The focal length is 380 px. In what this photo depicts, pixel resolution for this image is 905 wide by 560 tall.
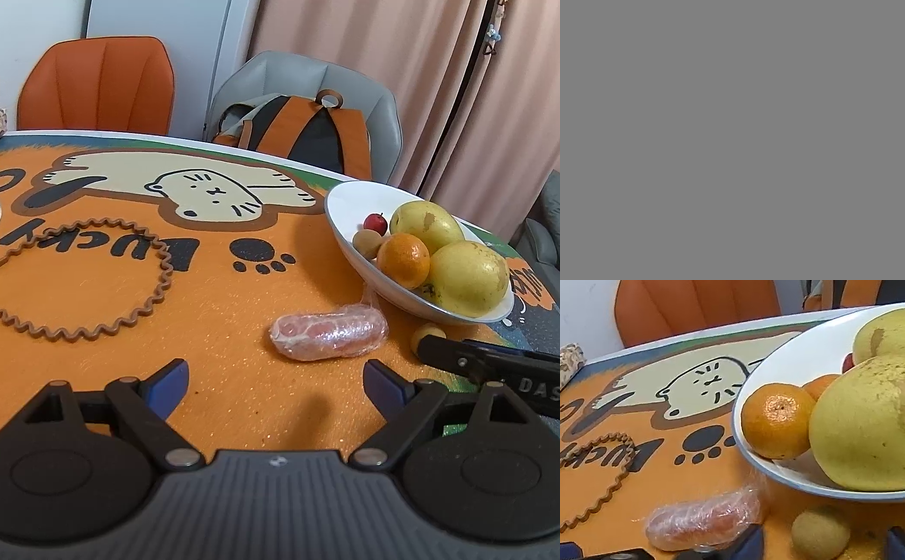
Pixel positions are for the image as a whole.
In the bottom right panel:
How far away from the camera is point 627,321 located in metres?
1.07

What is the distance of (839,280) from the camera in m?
0.63

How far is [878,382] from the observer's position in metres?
0.14

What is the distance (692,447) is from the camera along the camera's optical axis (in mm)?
300

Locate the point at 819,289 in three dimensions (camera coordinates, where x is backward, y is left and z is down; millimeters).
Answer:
(-676, -155, -250)

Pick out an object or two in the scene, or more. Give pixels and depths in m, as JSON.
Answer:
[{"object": "small tan round fruit", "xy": [819, 533], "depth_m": 0.158}, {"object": "plastic-wrapped pink fruit", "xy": [703, 521], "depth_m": 0.194}]

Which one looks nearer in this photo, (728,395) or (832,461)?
(832,461)

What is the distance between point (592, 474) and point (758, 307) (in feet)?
2.54

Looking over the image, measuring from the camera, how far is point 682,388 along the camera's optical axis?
1.331ft

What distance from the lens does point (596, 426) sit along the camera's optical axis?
0.43 meters

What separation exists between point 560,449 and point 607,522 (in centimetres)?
19.6

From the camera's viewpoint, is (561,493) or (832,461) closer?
(832,461)

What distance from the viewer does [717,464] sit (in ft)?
0.88

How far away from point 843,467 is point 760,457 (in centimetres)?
5.4

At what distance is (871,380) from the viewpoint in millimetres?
140

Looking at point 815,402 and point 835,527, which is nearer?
point 835,527

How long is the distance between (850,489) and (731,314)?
0.97 m

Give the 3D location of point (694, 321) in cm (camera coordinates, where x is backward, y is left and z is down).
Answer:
(-110.2, 11.9, -29.0)
